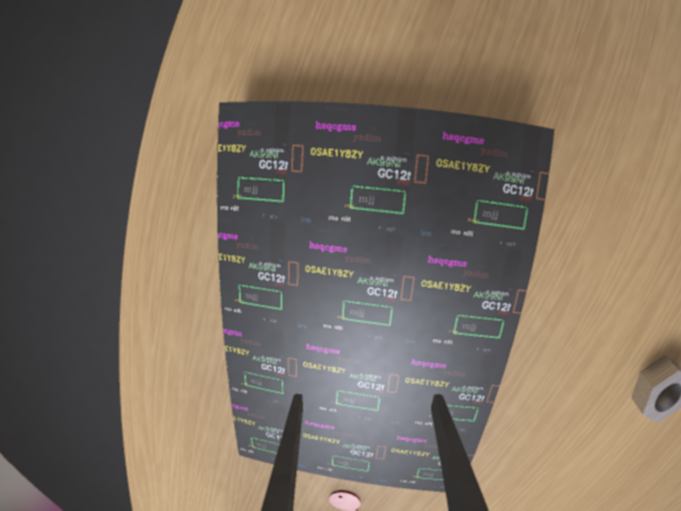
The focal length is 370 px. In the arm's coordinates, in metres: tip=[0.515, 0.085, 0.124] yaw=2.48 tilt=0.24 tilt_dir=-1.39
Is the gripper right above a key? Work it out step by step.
Key: pixel (345, 499)
Spot straight below the gripper: (382, 332)
Gap right in the picture ≈ -0.020 m
Gap up in the picture ≈ -0.180 m
Picture right, in the arm's axes = (cos(yaw), sin(yaw)) = (cos(2.48), sin(2.48)) = (-0.789, 0.614)
Picture up, in the arm's axes = (-sin(yaw), cos(yaw)) = (-0.614, -0.789)
Move = gap right × picture right + gap up × picture up = -0.020 × (-0.789, 0.614) + (-0.180) × (-0.614, -0.789) = (0.126, 0.130) m
Target = tip + move = (0.515, 0.085) + (0.126, 0.130) = (0.641, 0.215) m
Length of the move = √(0.126² + 0.130²) = 0.181 m
Lined up (within 0.02 m)? 0.181 ≥ 0.02, so no
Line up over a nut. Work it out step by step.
Nut: pixel (655, 383)
Spot straight below the gripper: (382, 332)
Gap right in the picture ≈ 0.182 m
Gap up in the picture ≈ -0.036 m
Picture right, in the arm's axes = (cos(yaw), sin(yaw)) = (cos(2.48), sin(2.48)) = (-0.789, 0.614)
Picture up, in the arm's axes = (-sin(yaw), cos(yaw)) = (-0.614, -0.789)
Move = gap right × picture right + gap up × picture up = 0.182 × (-0.789, 0.614) + (-0.036) × (-0.614, -0.789) = (-0.121, 0.140) m
Target = tip + move = (0.515, 0.085) + (-0.121, 0.140) = (0.394, 0.225) m
Length of the move = √((-0.121)² + 0.140²) = 0.185 m
Lined up already (within 0.02 m)? 0.185 ≥ 0.02, so no
